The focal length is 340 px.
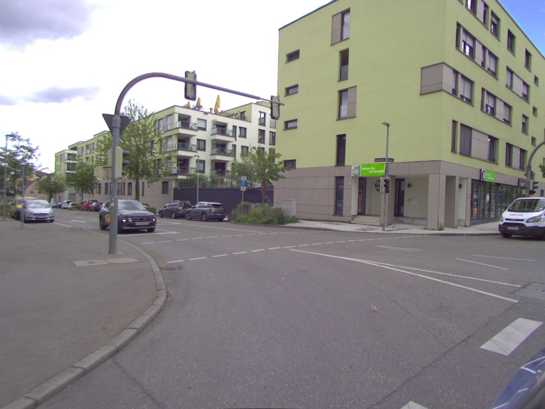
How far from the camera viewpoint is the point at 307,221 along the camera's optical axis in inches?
960

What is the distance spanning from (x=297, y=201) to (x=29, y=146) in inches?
1165

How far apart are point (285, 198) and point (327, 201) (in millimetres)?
4581

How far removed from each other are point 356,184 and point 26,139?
34.9m

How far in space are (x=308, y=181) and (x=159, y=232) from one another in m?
14.3

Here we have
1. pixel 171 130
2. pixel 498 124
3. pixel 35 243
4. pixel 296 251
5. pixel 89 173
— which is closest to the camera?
pixel 296 251

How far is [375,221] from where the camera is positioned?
2349 centimetres

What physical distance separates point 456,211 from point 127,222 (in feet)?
63.3

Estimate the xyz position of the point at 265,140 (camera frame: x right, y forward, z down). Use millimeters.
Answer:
(-1293, 56558, -10337)

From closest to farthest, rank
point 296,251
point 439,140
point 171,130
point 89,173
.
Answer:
point 296,251 → point 439,140 → point 171,130 → point 89,173

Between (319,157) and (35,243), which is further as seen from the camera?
(319,157)

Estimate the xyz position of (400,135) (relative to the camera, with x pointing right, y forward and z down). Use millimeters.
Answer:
(8141, 21853, -4271)

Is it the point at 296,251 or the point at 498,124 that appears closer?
the point at 296,251

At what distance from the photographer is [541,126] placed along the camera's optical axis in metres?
34.5

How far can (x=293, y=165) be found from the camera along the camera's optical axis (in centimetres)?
2906

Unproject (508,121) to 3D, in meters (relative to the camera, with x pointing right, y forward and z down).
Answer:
(18.76, 27.59, -6.33)

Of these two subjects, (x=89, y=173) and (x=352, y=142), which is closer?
(x=352, y=142)

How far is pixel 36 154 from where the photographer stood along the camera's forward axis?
34991mm

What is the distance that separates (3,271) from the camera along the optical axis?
670 centimetres

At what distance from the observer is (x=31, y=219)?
23.6m

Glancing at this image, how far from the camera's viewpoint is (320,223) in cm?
2244

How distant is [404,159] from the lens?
852 inches

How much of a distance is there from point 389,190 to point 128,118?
47.4 ft
